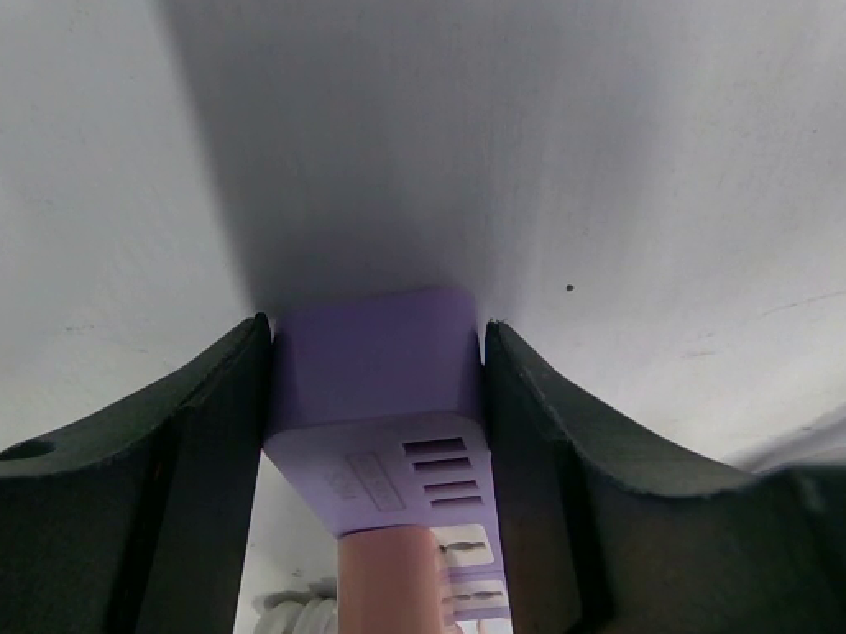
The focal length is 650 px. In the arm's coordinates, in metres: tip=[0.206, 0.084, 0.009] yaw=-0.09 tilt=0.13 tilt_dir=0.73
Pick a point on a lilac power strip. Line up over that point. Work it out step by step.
Lilac power strip: at (373, 432)
Where the gripper would land: (381, 333)
Gap right in the picture ~ -0.003 m
Gap up in the picture ~ 0.001 m
Picture right, in the arm's axes = (cos(yaw), sin(yaw)) = (cos(-0.09), sin(-0.09)) = (0.996, -0.090)
Picture up, in the arm's axes = (-sin(yaw), cos(yaw)) = (0.090, 0.996)
Move = gap right * picture right + gap up * picture up = -0.003 * (0.996, -0.090) + 0.001 * (0.090, 0.996) = (-0.003, 0.001) m
New position = tip + move = (0.206, 0.084) + (-0.003, 0.001) = (0.203, 0.085) m
Distance to move = sqrt((-0.003)**2 + 0.001**2) = 0.003 m
Lined up to begin with (within 0.02 m)? 0.003 < 0.02, so yes
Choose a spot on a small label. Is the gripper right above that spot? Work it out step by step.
Small label: at (367, 467)
Where the gripper would land: (381, 333)
Gap right in the picture ~ -0.005 m
Gap up in the picture ~ -0.014 m
Picture right, in the arm's axes = (cos(yaw), sin(yaw)) = (cos(-0.09), sin(-0.09)) = (0.996, -0.090)
Picture up, in the arm's axes = (-sin(yaw), cos(yaw)) = (0.090, 0.996)
Move = gap right * picture right + gap up * picture up = -0.005 * (0.996, -0.090) + (-0.014) * (0.090, 0.996) = (-0.006, -0.013) m
New position = tip + move = (0.206, 0.084) + (-0.006, -0.013) = (0.200, 0.071) m
Distance to move = sqrt((-0.006)**2 + (-0.013)**2) = 0.014 m
Lined up (within 0.02 m)? 0.014 < 0.02, so yes
